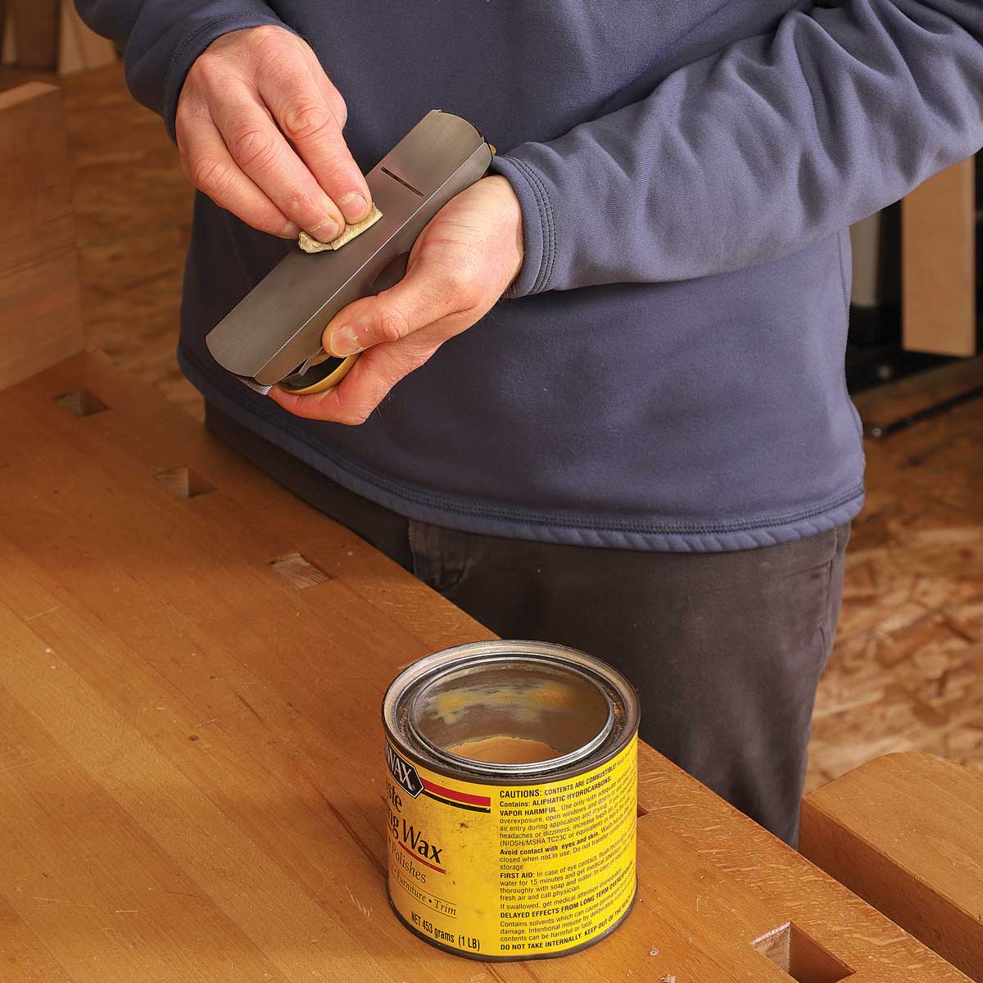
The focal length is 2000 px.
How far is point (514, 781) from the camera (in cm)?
78.5
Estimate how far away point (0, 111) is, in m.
1.25
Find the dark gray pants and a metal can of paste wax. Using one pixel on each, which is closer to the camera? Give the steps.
Dark gray pants: pixel (645, 627), depth ≈ 109.2 cm
Metal can of paste wax: pixel (512, 797), depth ≈ 78.7 cm
Comparison: 78.7 < 109.2
Closer to the camera: metal can of paste wax
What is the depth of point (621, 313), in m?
1.02
